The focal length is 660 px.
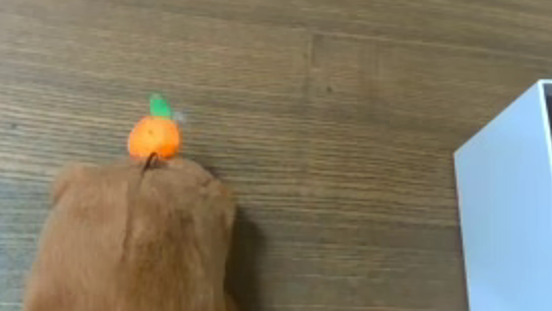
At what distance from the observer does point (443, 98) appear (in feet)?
1.206

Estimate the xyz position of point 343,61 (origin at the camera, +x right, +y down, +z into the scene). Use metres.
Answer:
(0.039, -0.051, 0.366)

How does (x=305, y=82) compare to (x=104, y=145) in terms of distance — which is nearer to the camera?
(x=104, y=145)

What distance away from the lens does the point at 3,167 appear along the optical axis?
318 mm

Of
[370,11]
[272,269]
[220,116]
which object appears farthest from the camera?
[370,11]

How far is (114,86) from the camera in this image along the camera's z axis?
34.0 cm

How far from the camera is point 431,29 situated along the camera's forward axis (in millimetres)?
383

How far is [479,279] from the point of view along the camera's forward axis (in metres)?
0.314

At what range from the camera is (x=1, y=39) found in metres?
0.340

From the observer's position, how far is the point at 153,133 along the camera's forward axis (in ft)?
0.927

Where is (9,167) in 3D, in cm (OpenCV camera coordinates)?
(-12.0, 0.6, 31.8)

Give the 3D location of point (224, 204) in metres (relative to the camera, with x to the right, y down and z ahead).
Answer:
(-0.020, 0.021, 0.277)

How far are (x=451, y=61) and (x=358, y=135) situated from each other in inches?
3.02

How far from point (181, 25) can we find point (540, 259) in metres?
0.216

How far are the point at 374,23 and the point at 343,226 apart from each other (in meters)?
0.122

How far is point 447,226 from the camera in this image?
340 millimetres

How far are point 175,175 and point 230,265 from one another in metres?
0.068

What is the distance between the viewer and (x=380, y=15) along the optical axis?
0.381m

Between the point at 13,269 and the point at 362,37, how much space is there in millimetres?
213

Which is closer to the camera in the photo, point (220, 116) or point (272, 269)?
point (272, 269)

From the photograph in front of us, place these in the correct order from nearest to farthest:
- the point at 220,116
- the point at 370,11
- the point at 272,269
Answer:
the point at 272,269 < the point at 220,116 < the point at 370,11

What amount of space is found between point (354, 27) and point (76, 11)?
14.6cm
